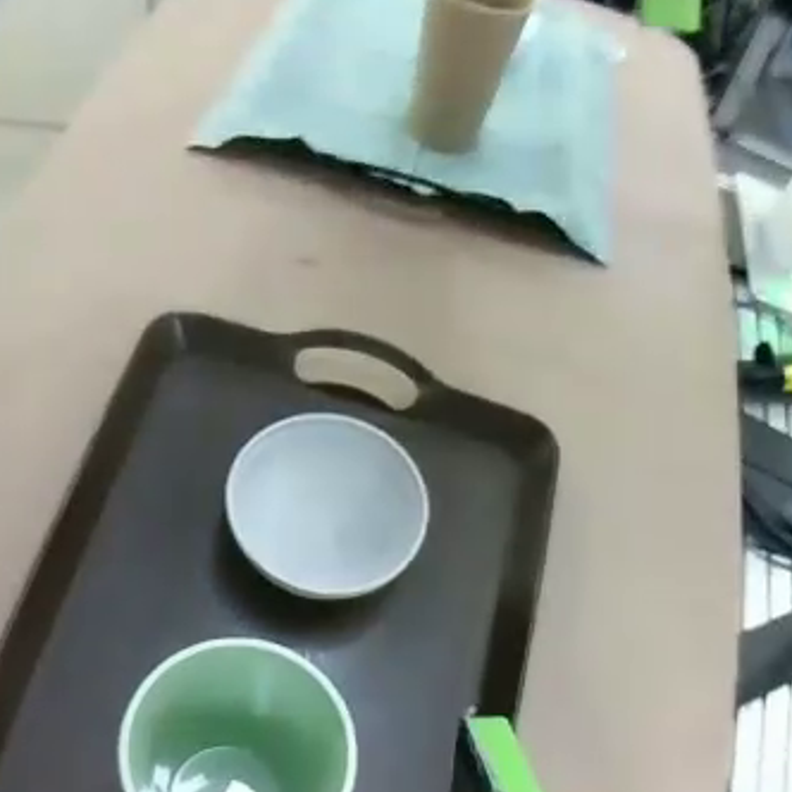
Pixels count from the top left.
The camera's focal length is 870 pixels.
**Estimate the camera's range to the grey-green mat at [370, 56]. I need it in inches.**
30.3 inches

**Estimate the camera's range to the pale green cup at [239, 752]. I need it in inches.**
18.0 inches

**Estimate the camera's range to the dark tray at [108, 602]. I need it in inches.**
19.7 inches

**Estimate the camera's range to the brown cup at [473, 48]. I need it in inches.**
23.5 inches

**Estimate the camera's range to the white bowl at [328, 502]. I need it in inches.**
20.7 inches

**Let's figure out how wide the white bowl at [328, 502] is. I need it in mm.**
115 millimetres

